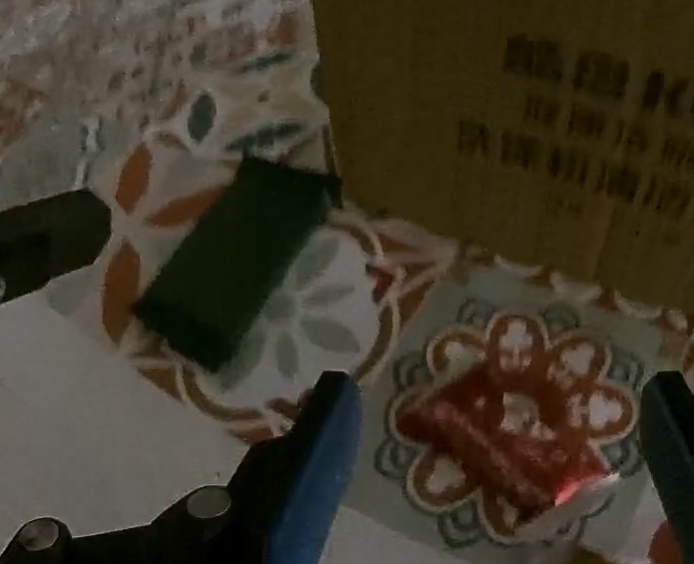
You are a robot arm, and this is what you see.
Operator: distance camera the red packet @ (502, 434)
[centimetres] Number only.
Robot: 15.9
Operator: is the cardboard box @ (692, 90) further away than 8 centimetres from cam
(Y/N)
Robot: Y
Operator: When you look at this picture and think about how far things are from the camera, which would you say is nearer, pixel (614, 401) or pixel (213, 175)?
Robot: pixel (614, 401)
